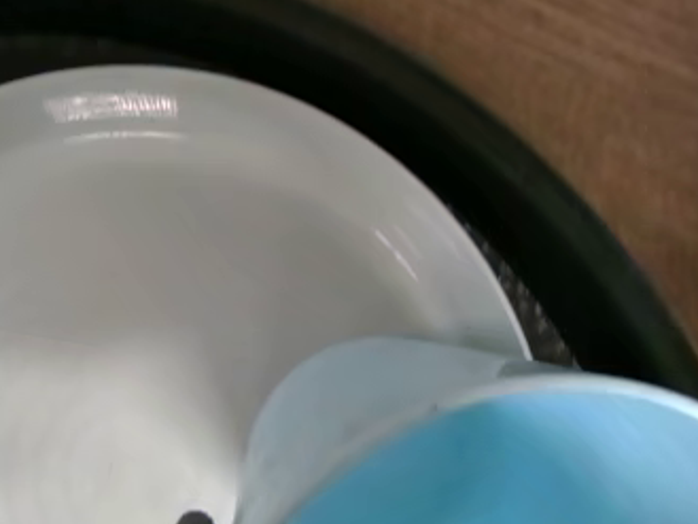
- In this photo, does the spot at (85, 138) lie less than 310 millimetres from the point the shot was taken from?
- yes
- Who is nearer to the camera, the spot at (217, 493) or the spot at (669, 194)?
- the spot at (217, 493)
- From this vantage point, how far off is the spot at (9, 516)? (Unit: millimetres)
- 151 millimetres
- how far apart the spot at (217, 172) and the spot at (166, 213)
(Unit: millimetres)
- 16 millimetres
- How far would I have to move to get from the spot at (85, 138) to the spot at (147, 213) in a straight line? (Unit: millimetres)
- 24 millimetres
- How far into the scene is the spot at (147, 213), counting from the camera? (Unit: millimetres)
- 169 millimetres
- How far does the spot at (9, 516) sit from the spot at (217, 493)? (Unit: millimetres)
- 51 millimetres
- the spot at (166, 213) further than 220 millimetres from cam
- no
